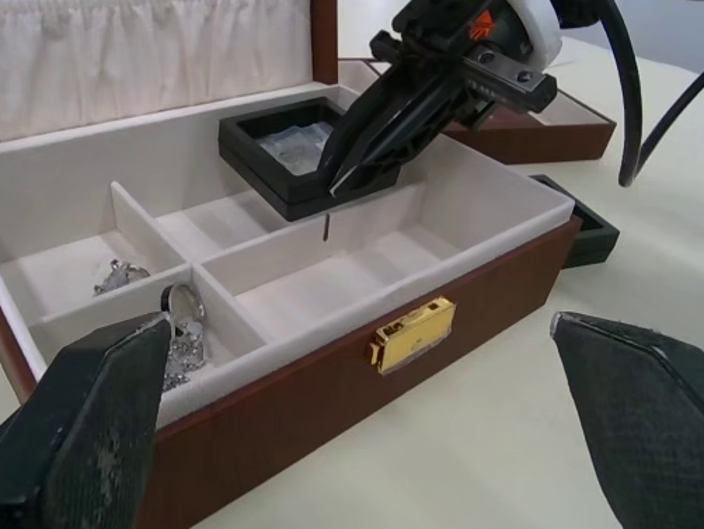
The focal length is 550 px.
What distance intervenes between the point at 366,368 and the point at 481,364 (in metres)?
0.075

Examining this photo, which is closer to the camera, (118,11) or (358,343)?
(358,343)

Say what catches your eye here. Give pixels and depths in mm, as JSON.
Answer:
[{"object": "square black display case", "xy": [303, 150], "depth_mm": 293}]

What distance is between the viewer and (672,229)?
1.194 feet

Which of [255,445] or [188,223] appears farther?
[188,223]

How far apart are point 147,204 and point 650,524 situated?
26.5 cm

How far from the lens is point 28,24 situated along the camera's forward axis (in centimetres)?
23.5

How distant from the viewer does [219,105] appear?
0.296 metres

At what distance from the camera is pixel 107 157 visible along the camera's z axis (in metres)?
0.259

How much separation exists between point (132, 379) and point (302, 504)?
121 millimetres

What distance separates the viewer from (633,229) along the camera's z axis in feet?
1.175

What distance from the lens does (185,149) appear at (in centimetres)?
28.6

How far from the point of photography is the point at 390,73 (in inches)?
10.18

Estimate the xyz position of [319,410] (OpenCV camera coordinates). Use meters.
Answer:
(-0.011, 0.048, 0.183)

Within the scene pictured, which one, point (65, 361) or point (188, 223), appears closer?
point (65, 361)

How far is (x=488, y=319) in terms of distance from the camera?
0.238 meters

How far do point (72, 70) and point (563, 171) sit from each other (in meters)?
0.328

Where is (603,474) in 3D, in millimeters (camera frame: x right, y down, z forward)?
(39, 33, 87)
